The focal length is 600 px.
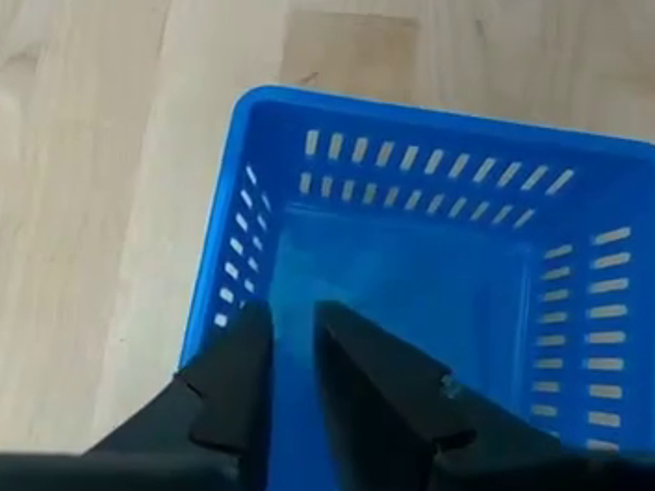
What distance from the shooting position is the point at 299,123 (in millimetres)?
166

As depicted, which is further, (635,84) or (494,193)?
(635,84)

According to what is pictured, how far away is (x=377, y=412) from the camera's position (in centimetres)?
7.6

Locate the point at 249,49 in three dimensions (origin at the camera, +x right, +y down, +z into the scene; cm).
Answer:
(-3.0, -7.4, 22.3)

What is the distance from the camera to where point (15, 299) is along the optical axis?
19.7 centimetres

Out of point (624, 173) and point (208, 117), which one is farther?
point (208, 117)

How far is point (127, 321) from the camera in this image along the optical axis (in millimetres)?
198

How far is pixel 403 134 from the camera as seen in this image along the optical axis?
166 mm

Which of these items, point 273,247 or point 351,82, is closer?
point 273,247

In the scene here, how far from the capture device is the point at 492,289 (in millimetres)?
209

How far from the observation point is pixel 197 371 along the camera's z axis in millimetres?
75

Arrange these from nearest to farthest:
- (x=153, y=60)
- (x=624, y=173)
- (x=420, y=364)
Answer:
1. (x=420, y=364)
2. (x=624, y=173)
3. (x=153, y=60)

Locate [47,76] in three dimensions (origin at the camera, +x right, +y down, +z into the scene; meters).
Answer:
(-0.106, -0.064, 0.214)

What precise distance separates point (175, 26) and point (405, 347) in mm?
181

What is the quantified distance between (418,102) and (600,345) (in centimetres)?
10.2

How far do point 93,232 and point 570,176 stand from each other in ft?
0.499

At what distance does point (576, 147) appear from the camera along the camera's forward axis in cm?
16.5

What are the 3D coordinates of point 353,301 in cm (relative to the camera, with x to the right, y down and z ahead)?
(0.8, 1.8, 20.4)

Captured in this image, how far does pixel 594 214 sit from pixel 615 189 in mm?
10

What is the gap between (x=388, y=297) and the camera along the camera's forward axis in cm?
20.5

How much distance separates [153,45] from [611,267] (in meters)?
0.170

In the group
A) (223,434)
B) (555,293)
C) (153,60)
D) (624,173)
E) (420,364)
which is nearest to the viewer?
(223,434)

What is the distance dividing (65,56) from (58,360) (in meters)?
0.115
